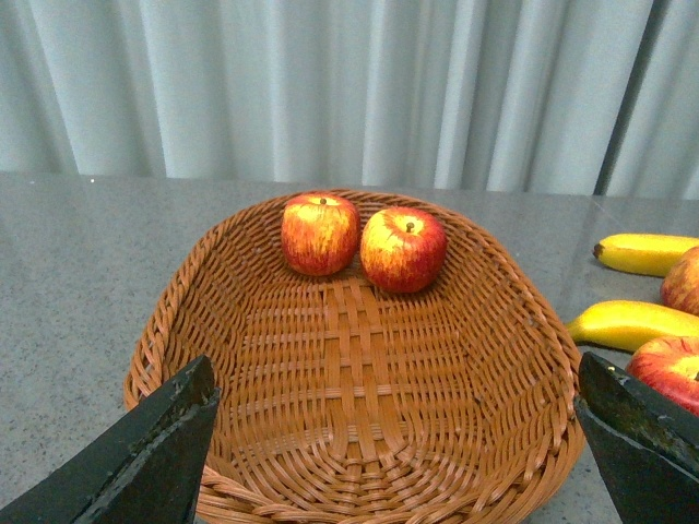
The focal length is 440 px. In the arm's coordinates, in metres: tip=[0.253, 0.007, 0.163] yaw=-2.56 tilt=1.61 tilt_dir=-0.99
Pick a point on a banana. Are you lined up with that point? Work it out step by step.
Banana: at (644, 253)
Where the gripper would land if lowered straight down: below the picture
Gap right in the picture ≈ 0.293 m
Gap up in the picture ≈ 0.311 m
Picture right, in the arm's axes = (cos(yaw), sin(yaw)) = (cos(-2.56), sin(-2.56)) = (-0.836, -0.549)
Picture up, in the arm's axes = (-sin(yaw), cos(yaw)) = (0.549, -0.836)
Move = gap right × picture right + gap up × picture up = 0.293 × (-0.836, -0.549) + 0.311 × (0.549, -0.836) = (-0.074, -0.421) m
New position = tip + move = (0.253, 0.007) + (-0.074, -0.421) = (0.179, -0.414) m
Length of the move = √((-0.074)² + (-0.421)²) = 0.427 m
Lined up (within 0.02 m)? 0.427 ≥ 0.02, so no
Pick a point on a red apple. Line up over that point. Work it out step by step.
Red apple: at (319, 221)
Where the gripper would land if lowered straight down: below the picture
Gap right in the picture ≈ -0.030 m
Gap up in the picture ≈ 0.256 m
Picture right, in the arm's axes = (cos(yaw), sin(yaw)) = (cos(-2.56), sin(-2.56)) = (-0.836, -0.549)
Picture up, in the arm's axes = (-sin(yaw), cos(yaw)) = (0.549, -0.836)
Move = gap right × picture right + gap up × picture up = -0.030 × (-0.836, -0.549) + 0.256 × (0.549, -0.836) = (0.166, -0.198) m
New position = tip + move = (0.253, 0.007) + (0.166, -0.198) = (0.419, -0.191) m
Length of the move = √(0.166² + (-0.198)²) = 0.258 m
Lined up to begin with (within 0.02 m)? 0.258 ≥ 0.02, so no
